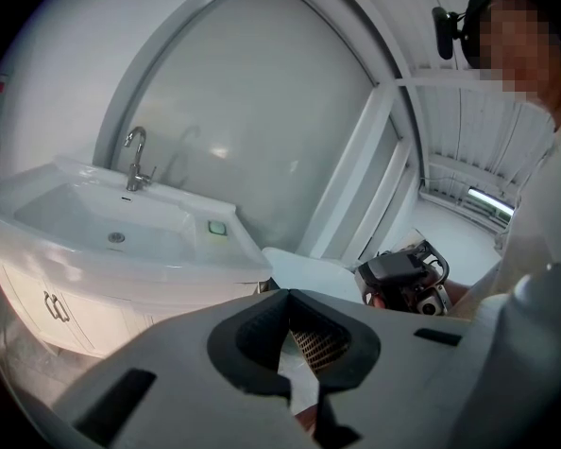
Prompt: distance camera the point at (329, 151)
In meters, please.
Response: Around 1.108 meters.

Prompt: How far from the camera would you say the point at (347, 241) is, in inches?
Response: Around 78.1 inches.

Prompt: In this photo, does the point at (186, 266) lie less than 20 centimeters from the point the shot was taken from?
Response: Nope.

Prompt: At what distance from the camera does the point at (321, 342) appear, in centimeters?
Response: Around 7.0 centimeters.

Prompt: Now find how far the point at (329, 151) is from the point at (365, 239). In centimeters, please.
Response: Around 142.3 centimeters.

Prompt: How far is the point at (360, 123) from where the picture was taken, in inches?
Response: Around 43.3 inches.

